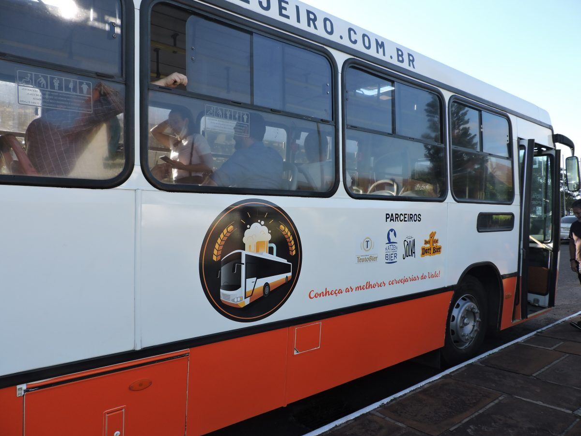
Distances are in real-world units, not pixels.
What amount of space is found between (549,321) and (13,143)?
7.15 meters

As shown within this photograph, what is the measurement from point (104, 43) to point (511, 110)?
468 cm

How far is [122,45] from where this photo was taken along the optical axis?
2219 millimetres

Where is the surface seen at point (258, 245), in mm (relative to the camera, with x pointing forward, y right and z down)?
(2691, -200, 170)

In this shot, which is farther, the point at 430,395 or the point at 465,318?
the point at 465,318

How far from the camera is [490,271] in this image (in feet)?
16.4

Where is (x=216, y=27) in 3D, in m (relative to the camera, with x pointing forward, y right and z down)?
(2.59, -0.44, -1.12)

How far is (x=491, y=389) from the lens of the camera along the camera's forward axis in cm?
392

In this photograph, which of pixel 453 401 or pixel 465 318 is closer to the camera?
pixel 453 401

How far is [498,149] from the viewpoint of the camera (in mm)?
4979

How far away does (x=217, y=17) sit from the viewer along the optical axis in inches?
102

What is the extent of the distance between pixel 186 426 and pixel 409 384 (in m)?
2.59

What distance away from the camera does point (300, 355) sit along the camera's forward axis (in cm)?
302

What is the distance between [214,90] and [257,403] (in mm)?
1972

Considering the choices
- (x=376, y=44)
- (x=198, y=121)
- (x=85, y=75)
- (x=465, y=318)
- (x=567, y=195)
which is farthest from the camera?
(x=567, y=195)

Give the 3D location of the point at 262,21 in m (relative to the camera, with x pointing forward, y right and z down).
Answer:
(2.79, -0.18, -1.25)

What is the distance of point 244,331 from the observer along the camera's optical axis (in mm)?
2669

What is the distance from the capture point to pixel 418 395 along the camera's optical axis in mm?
3754

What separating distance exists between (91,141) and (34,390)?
1.17 metres

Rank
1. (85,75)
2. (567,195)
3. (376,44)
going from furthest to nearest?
(567,195)
(376,44)
(85,75)

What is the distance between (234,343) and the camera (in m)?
2.63

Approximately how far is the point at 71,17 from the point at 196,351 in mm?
1818

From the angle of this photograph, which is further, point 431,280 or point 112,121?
point 431,280
